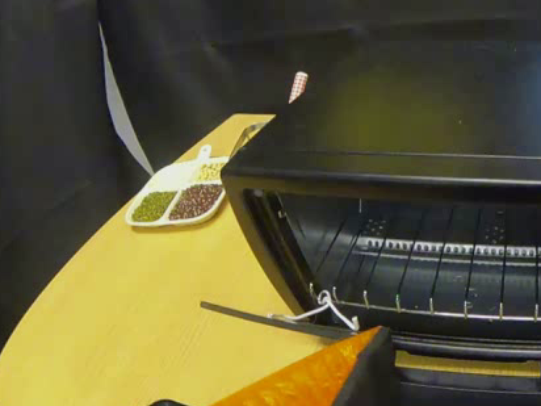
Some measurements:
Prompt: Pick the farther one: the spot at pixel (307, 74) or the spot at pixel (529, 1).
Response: The spot at pixel (307, 74).

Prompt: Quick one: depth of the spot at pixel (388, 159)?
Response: 182 millimetres.

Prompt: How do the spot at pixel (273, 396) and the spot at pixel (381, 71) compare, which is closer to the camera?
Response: The spot at pixel (273, 396).

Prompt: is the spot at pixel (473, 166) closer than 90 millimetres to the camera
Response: No.

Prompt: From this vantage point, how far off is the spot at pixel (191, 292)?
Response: 438 millimetres.

